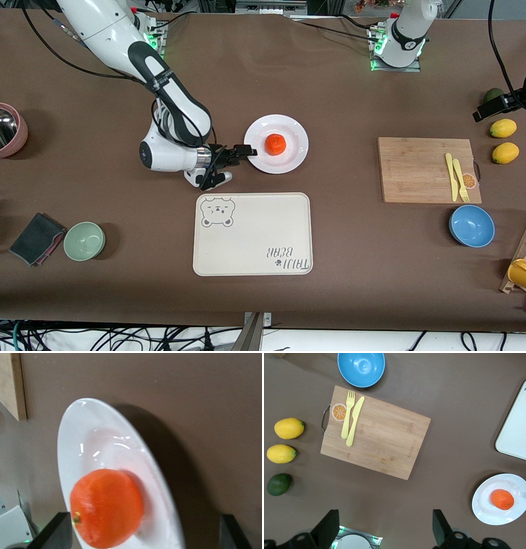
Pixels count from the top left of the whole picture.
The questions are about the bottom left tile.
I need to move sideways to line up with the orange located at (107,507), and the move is 4cm left.
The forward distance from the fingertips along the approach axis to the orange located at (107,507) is 5cm.
